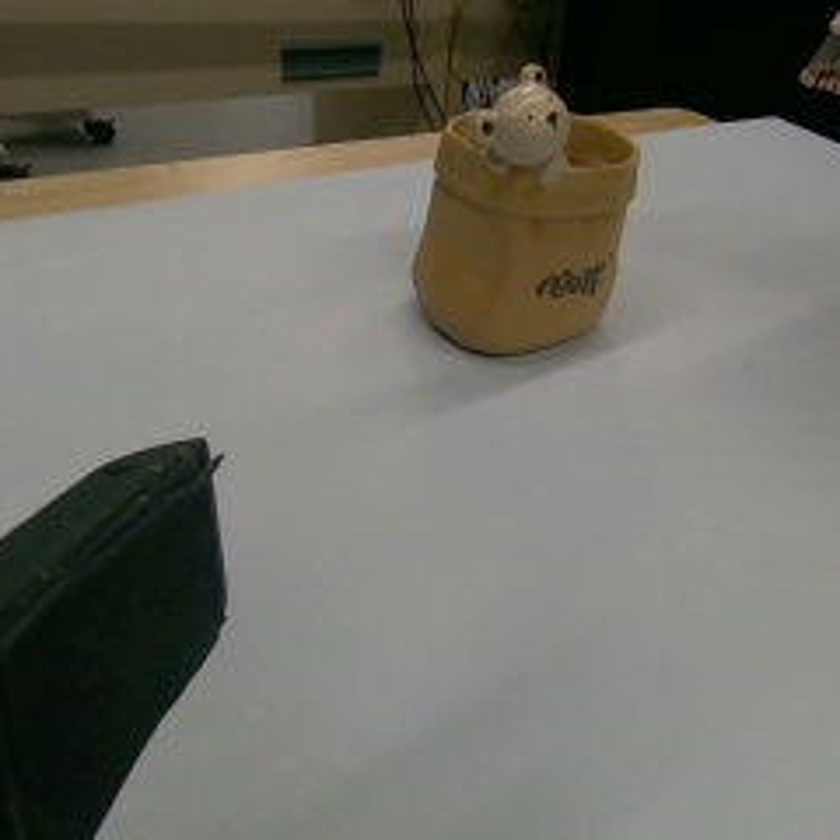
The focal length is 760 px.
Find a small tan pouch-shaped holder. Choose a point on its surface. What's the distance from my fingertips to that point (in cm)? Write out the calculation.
Where the fingertips would meet: pixel (569, 471), depth ≈ 11.4 cm
Small tan pouch-shaped holder: pixel (516, 253), depth ≈ 27.8 cm
Forward = object depth − fingertip depth = 27.8 − 11.4 = 16.4 cm
Right of the fingertips ≈ -0.5 cm
Down from the fingertips ≈ -6.9 cm
Straight-line distance = √(forward² + right² + down²) = √(16.4² + (-0.5)² + (-6.9)²) = 17.8 cm
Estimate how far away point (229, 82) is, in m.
1.392
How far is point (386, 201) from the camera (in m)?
0.414
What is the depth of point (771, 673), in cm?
20.5
